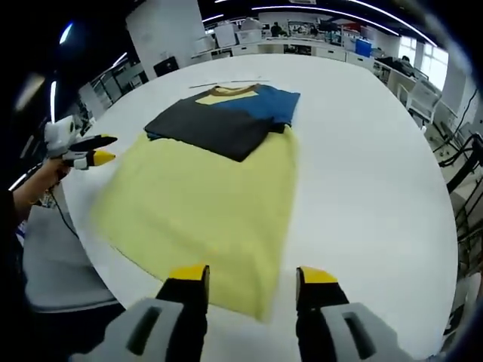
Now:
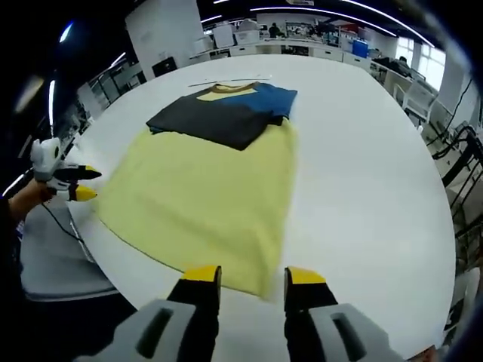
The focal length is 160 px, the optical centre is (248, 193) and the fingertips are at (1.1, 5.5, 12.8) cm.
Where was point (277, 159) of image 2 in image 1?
[277, 172]
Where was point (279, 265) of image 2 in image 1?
[275, 286]
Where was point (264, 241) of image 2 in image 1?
[261, 261]
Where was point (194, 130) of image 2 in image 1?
[192, 137]
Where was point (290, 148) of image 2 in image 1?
[292, 158]
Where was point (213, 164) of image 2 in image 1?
[211, 177]
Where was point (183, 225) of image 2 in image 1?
[179, 241]
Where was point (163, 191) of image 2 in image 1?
[160, 204]
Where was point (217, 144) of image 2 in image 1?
[215, 154]
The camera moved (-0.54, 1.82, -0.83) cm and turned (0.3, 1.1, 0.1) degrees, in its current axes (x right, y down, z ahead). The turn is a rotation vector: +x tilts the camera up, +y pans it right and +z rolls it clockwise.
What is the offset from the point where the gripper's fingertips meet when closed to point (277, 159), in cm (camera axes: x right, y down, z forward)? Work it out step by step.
Match in image 1: (277, 172)
Lens distortion: small
Without the rotation = (277, 172) rotated by (-0.3, -1.1, -0.1) degrees = (274, 173)
Shift in y = 173 - 159 = 14 px
Pixels from centre = 173 - 193 = -20 px
Depth = (focal length * move down - pixels from centre * move ahead) / shift = (160 * 1.82 - (-20) * (-0.83)) / 14 = (291.2 - 16.6) / 14 = 274.6 / 14 = 19.6 cm
Right of the camera = (x - centre x) * depth / focal length = (277 - 248) * 19.6 / 160 = 3.6 cm
Down from the camera = (y - centre y) * depth / focal length = (159 - 193) * 19.6 / 160 = -4.2 cm
From the fingertips = (right, down, depth) - fingertips = (3.6, -4.2, 19.6) - (1.1, 5.5, 12.8) = (2.5, -9.7, 6.8) cm
Between the fingers? no
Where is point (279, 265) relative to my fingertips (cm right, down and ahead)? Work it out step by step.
Match in image 1: (275, 286)
Lens distortion: too large to triangulate
Estimated depth ≈ 13.0 cm
Right of the camera ≈ 2.7 cm
Down from the camera ≈ 6.4 cm
From the fingertips = (right, down, depth) - fingertips = (2.7, 6.4, 13.0) - (1.1, 5.5, 12.8) = (1.6, 0.9, 0.2) cm
Between the fingers? yes
